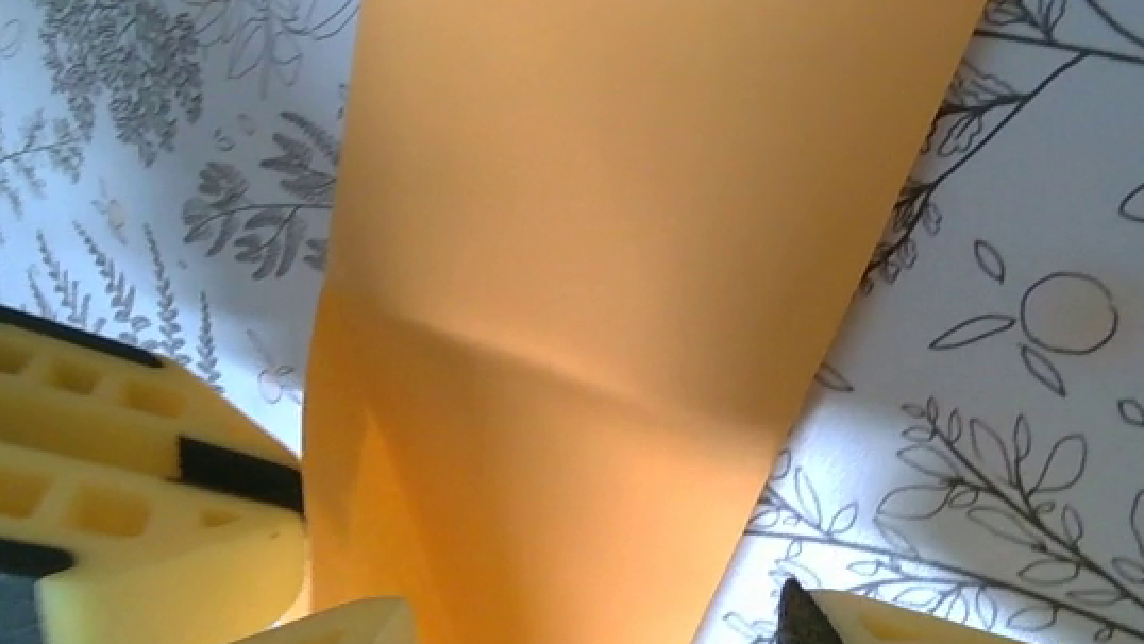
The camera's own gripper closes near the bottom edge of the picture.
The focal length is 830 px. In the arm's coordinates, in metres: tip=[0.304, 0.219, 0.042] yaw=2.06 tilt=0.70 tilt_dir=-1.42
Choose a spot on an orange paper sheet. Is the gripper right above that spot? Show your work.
Orange paper sheet: pixel (664, 32)
Going straight down, the gripper lands at: (738, 525)
Offset right in the picture ≈ -0.011 m
Offset up in the picture ≈ 0.067 m
Picture right, in the arm's axes = (cos(yaw), sin(yaw)) = (cos(2.06), sin(2.06)) = (-0.470, 0.883)
Picture up, in the arm's axes = (-sin(yaw), cos(yaw)) = (-0.883, -0.470)
Move = offset right × picture right + offset up × picture up = -0.011 × (-0.470, 0.883) + 0.067 × (-0.883, -0.470) = (-0.054, -0.041) m
Goal = tip + move = (0.304, 0.219) + (-0.054, -0.041) = (0.250, 0.178) m
Length of the move = √((-0.054)² + (-0.041)²) = 0.068 m
Lined up (within 0.02 m)? 0.068 ≥ 0.02, so no
